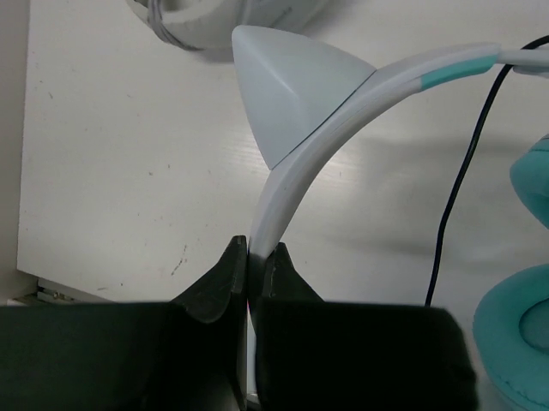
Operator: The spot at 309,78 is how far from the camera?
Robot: 0.108 meters, roughly.
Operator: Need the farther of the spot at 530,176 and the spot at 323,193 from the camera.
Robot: That's the spot at 323,193.
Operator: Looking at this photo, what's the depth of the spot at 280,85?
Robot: Estimated at 0.110 meters.
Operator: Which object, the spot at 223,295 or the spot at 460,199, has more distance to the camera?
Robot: The spot at 460,199 is more distant.
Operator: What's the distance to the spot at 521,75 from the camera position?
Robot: 0.257 meters, roughly.
